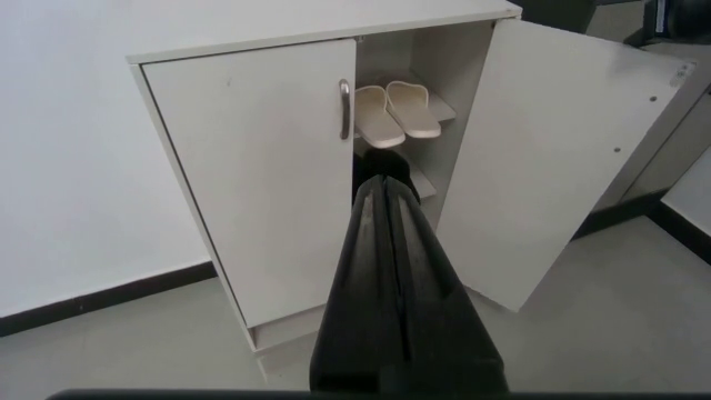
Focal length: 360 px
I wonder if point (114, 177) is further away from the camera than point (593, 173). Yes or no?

Yes

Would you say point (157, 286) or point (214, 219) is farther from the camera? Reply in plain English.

Looks like point (157, 286).

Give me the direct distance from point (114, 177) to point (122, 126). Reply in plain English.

Close to 12.5 cm.

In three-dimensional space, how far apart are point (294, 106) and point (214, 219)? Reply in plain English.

Straight line: 21.0 cm.

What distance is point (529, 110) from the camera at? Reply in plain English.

Depth: 58.1 cm.

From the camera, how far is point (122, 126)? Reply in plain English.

Roughly 68.4 cm from the viewpoint.

